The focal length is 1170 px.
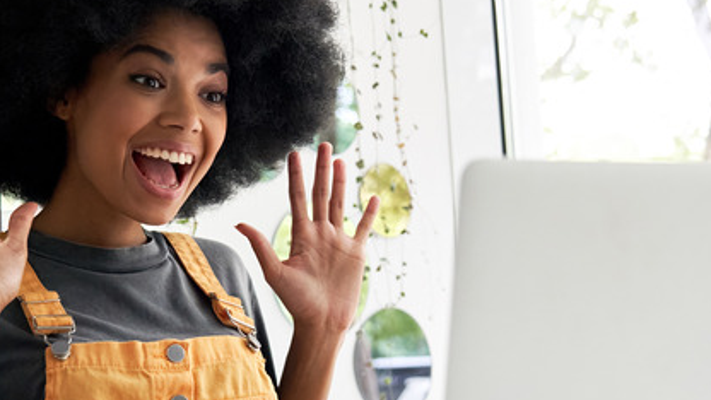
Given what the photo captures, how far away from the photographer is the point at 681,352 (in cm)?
76

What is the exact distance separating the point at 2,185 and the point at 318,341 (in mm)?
507

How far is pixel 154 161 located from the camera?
157 centimetres

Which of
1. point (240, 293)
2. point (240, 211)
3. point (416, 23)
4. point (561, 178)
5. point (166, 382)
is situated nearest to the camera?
point (561, 178)

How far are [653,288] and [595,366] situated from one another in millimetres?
64

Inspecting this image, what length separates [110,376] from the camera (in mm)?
1375

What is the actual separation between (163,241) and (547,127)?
1.74 m

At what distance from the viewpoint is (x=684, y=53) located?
314 centimetres

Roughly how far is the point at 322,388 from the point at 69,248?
1.41 feet

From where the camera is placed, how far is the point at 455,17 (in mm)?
2864

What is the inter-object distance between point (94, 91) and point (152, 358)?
40cm

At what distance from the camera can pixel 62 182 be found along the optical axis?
162 centimetres

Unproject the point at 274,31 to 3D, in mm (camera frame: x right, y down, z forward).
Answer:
(-119, -247, 1722)

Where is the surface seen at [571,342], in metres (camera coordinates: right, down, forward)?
(0.13, 0.09, 0.71)

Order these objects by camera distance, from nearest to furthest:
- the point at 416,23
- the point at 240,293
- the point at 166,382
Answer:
the point at 166,382
the point at 240,293
the point at 416,23

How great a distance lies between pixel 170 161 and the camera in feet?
5.18

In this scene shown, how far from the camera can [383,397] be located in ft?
8.42

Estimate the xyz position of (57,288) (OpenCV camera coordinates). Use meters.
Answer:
(-0.38, 0.11, 1.48)

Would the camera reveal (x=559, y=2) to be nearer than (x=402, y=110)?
No

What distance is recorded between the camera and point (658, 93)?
10.3 feet

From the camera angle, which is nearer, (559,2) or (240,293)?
(240,293)

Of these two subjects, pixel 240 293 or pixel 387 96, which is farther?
pixel 387 96

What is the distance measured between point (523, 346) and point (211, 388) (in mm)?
824
